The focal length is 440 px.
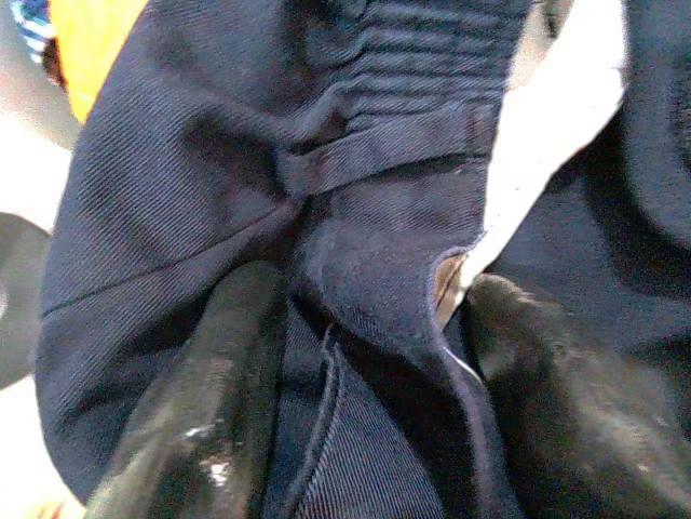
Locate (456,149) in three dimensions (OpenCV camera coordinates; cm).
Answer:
(2.5, -2.5, 10.2)

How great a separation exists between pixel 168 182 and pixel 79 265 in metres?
0.02

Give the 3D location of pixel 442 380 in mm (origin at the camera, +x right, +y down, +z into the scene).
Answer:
(16, 21, 75)

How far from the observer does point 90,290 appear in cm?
7.9

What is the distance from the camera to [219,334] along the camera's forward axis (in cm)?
6.7

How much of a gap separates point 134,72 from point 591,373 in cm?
9.0

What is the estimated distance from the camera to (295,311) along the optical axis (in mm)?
101

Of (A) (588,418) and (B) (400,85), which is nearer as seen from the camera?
(A) (588,418)

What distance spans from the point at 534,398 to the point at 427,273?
0.083 feet

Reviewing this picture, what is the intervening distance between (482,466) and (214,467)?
4.2 cm

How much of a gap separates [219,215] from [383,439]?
56mm

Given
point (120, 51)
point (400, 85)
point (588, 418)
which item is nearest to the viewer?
point (588, 418)

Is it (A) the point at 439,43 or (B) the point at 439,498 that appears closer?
(B) the point at 439,498

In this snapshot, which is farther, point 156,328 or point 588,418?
point 156,328

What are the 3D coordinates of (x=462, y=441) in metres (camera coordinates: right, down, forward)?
(0.019, 0.030, 0.072)

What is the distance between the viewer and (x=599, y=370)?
0.197 ft

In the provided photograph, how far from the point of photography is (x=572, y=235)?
107mm

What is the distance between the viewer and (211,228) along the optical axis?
0.302 feet

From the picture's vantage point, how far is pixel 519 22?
9.5 cm

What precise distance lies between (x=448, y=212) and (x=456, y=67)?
0.03 meters

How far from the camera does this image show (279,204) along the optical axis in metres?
0.11

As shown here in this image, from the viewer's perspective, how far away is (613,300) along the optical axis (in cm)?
10.1

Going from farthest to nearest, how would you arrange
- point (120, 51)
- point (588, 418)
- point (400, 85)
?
point (400, 85) → point (120, 51) → point (588, 418)
